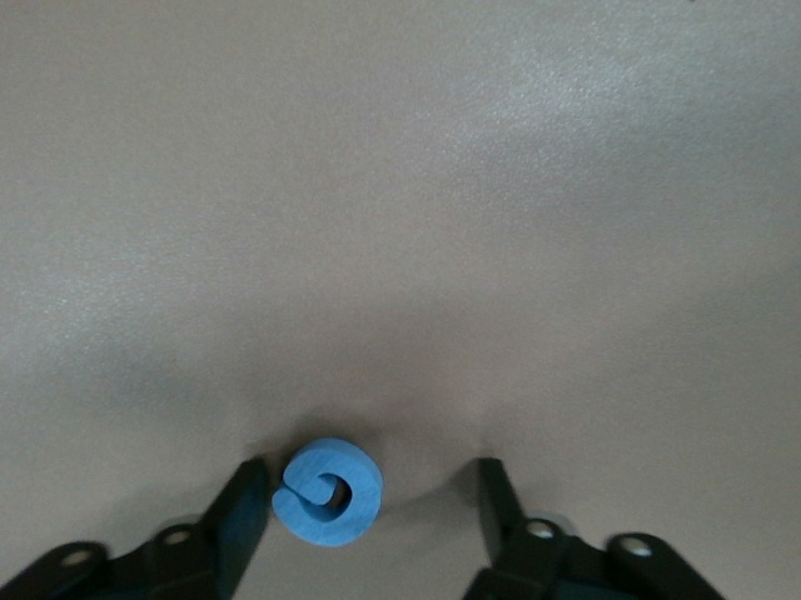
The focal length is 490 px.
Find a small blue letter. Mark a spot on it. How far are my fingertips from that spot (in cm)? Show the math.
Where the fingertips would meet: pixel (371, 478), depth ≈ 16.4 cm
Small blue letter: pixel (328, 491), depth ≈ 14.6 cm
Forward = object depth − fingertip depth = 14.6 − 16.4 = -1.8 cm
Right of the fingertips ≈ -1.2 cm
Down from the fingertips ≈ -0.2 cm
Total distance = √(forward² + right² + down²) = √((-1.8)² + (-1.2)² + (-0.2)²) = 2.2 cm
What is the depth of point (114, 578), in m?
0.104
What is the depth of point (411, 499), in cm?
15.4
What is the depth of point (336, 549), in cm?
15.7
